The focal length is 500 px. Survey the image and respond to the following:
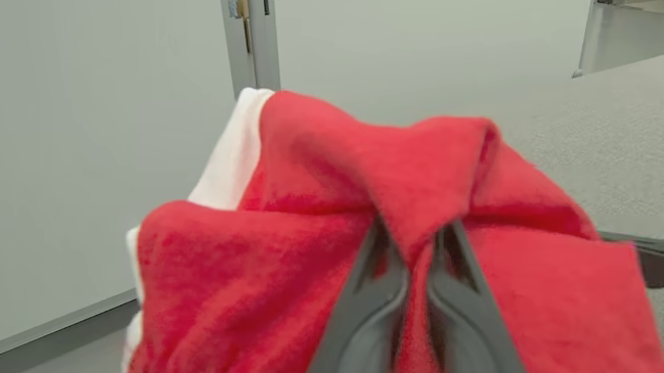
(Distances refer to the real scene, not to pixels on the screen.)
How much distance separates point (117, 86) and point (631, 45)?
2.935 metres

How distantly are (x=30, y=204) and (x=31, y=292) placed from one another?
0.429 ft

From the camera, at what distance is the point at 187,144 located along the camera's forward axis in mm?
787

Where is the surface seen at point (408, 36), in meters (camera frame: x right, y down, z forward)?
(0.148, -0.288, 0.949)

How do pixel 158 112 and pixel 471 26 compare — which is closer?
pixel 158 112

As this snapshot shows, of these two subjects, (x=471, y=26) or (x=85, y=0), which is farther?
(x=471, y=26)

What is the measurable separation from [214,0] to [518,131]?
45.9cm

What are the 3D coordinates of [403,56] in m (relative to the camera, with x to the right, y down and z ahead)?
(0.139, -0.250, 0.957)

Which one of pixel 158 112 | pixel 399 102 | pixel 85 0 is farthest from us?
pixel 399 102

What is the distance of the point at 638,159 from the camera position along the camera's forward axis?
51.1 cm

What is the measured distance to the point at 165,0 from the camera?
0.700m

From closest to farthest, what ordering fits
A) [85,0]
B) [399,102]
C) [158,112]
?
[85,0]
[158,112]
[399,102]

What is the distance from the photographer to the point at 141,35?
69.7 centimetres

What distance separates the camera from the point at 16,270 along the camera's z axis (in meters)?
0.714

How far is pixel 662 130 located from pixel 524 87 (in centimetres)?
67.6

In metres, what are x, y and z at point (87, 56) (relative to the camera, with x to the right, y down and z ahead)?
(-0.304, -0.164, 0.671)

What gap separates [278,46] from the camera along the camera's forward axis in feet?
2.660

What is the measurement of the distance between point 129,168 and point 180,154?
0.241ft

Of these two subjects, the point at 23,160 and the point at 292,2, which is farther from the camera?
the point at 292,2

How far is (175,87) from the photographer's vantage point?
0.747 meters

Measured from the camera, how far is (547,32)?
119.4 centimetres

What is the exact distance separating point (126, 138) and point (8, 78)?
151 mm

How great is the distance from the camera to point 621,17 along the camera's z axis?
3478 millimetres
